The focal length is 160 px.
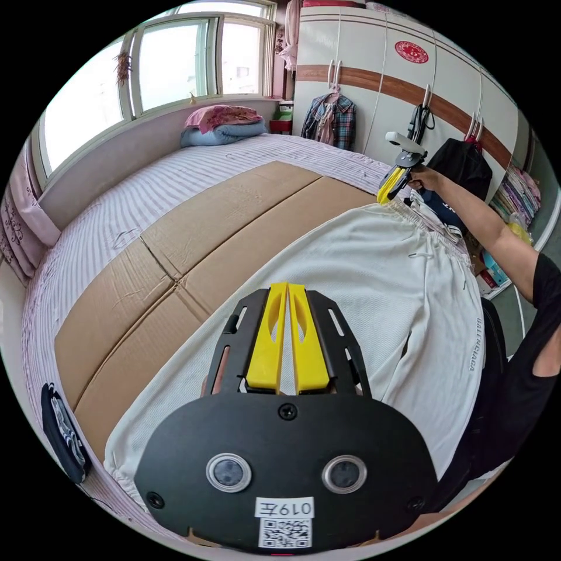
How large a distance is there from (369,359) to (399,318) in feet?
0.336

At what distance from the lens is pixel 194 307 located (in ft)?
0.968

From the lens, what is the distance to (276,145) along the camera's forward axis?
97.0cm

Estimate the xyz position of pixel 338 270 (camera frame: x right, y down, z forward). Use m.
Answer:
(0.121, -0.031, 0.347)

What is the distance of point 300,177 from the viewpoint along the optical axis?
23.67 inches

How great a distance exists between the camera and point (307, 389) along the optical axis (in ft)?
0.202

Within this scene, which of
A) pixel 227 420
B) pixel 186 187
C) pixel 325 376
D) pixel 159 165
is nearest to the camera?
pixel 227 420

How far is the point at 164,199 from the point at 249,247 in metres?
0.541

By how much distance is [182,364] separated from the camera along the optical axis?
0.766 feet

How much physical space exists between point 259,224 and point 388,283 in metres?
0.358

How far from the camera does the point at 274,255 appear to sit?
0.368 metres

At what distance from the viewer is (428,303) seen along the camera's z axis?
279 millimetres

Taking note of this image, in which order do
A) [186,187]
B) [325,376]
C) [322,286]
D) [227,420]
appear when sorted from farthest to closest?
[186,187] > [322,286] > [325,376] > [227,420]

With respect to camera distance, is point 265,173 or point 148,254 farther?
point 265,173

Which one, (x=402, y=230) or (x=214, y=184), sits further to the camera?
(x=214, y=184)

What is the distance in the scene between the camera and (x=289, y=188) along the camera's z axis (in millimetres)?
545

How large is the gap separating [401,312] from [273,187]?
21.90 inches

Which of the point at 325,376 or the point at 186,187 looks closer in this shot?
the point at 325,376

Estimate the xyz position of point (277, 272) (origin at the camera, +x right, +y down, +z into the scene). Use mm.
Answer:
(-11, -27, 342)

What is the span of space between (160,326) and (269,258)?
27.2 centimetres

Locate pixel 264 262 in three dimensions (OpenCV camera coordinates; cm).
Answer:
(-3.9, -4.8, 35.5)

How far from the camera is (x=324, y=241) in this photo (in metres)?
0.393

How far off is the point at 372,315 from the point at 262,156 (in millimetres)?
1019
